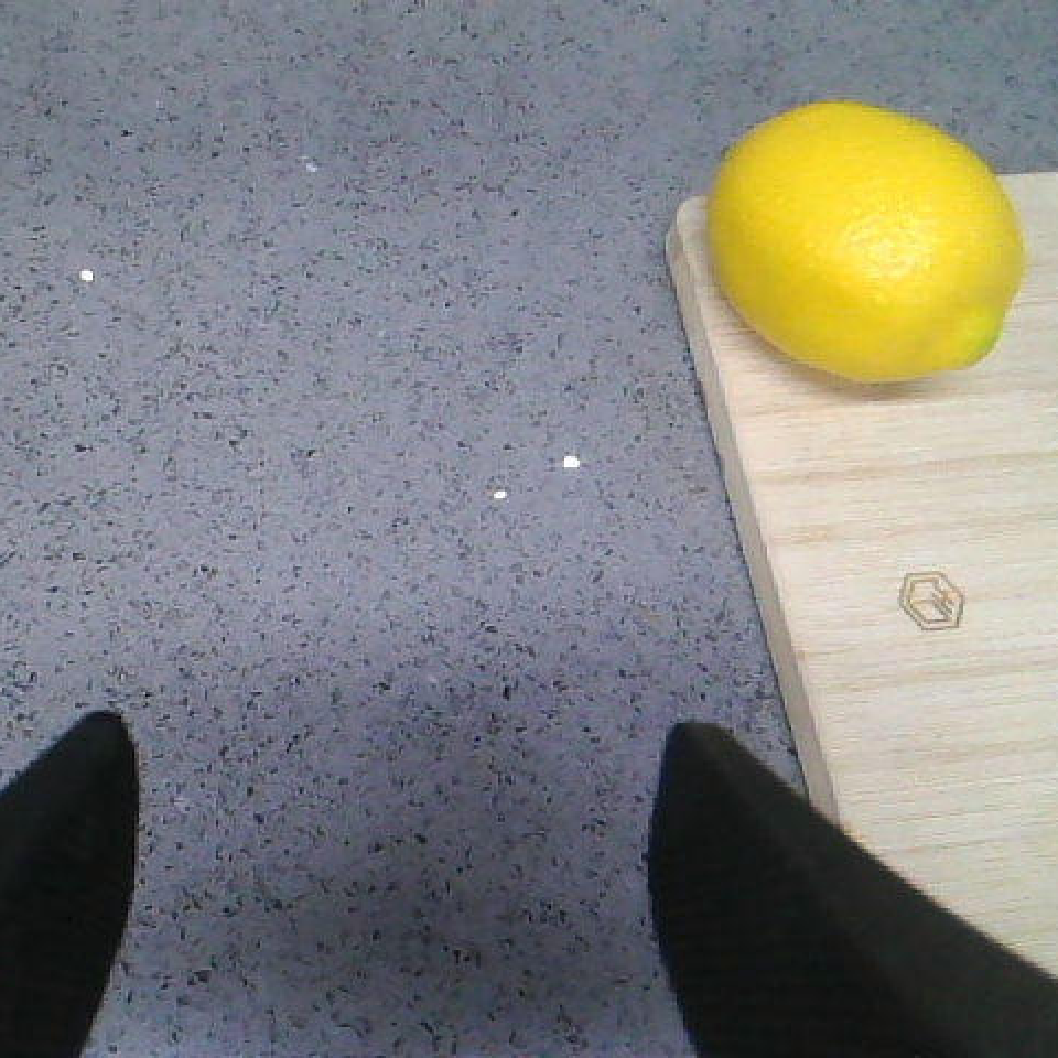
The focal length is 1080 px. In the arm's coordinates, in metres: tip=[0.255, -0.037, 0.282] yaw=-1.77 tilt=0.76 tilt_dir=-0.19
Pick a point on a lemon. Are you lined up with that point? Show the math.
Lemon: pixel (860, 230)
Where the gripper would land if it went straight down: (379, 886)
Gap right in the picture ≈ 0.113 m
Gap up in the picture ≈ 0.151 m
Picture right, in the arm's axes = (cos(yaw), sin(yaw)) = (cos(-1.77), sin(-1.77)) = (-0.198, -0.980)
Picture up, in the arm's axes = (-sin(yaw), cos(yaw)) = (0.980, -0.198)
Move = gap right × picture right + gap up × picture up = 0.113 × (-0.198, -0.980) + 0.151 × (0.980, -0.198) = (0.126, -0.141) m
Goal = tip + move = (0.255, -0.037) + (0.126, -0.141) = (0.381, -0.178) m
Length of the move = √(0.126² + (-0.141)²) = 0.189 m
Lined up (within 0.02 m)? 0.189 ≥ 0.02, so no
